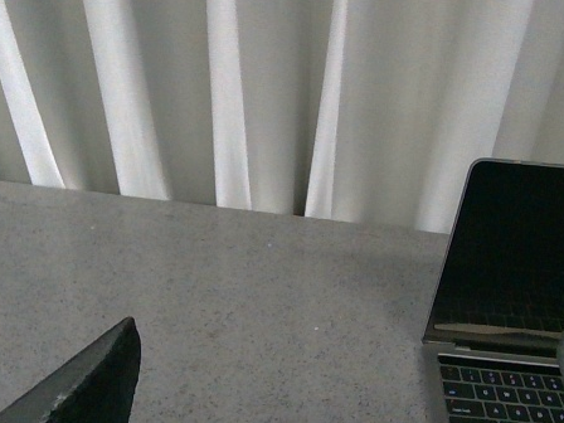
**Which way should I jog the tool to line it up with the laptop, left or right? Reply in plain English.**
From what I can see, right.

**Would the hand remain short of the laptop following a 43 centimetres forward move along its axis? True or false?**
false

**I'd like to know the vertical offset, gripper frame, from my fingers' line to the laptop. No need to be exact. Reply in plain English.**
Looks like 27 centimetres down.

